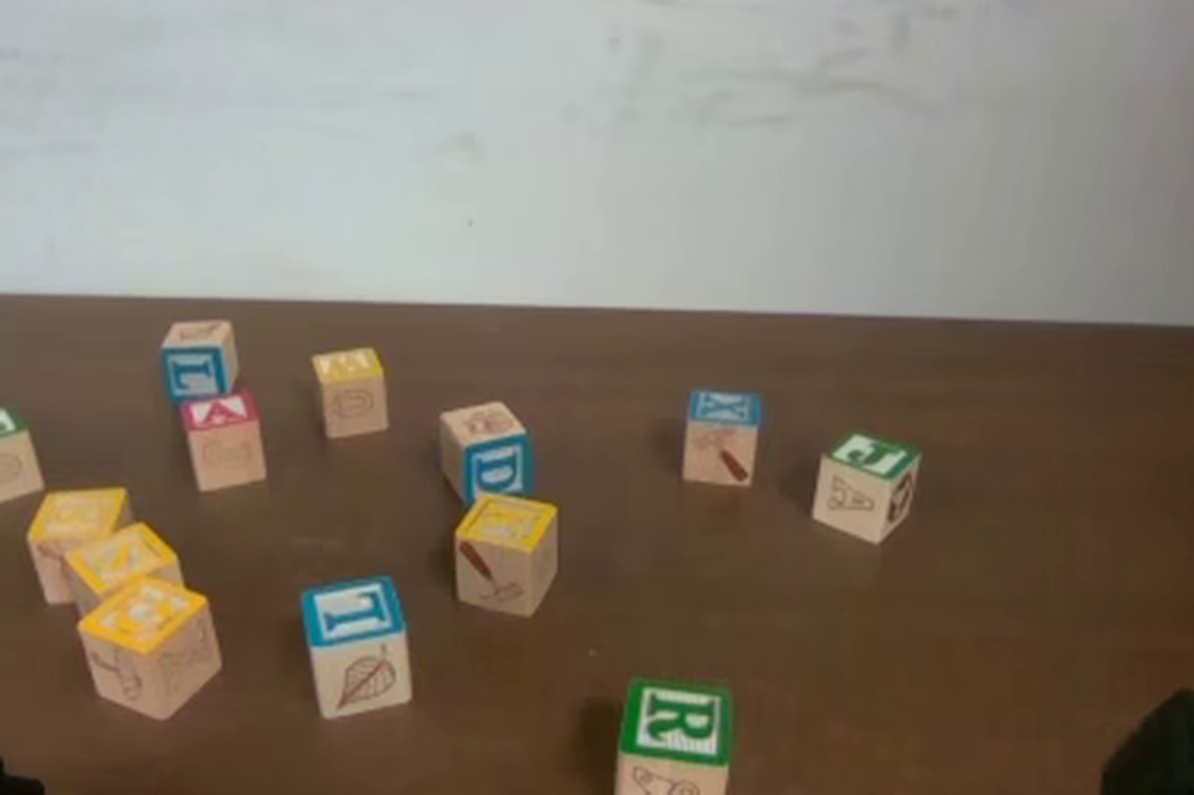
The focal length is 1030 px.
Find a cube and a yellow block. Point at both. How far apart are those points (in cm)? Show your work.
Cube: at (353, 619), depth ~ 33.2 cm
Yellow block: at (508, 524), depth ~ 38.0 cm
Gap in the image plane ~ 5.6 cm
Depth gap = 38.0 - 33.2 = 4.8 cm
Total distance = sqrt(gap in the image plane**2 + depth gap**2) = sqrt(5.6**2 + 4.8**2) = 7.4 cm
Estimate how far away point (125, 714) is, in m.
0.340
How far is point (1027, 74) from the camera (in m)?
0.568
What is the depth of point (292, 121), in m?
0.599
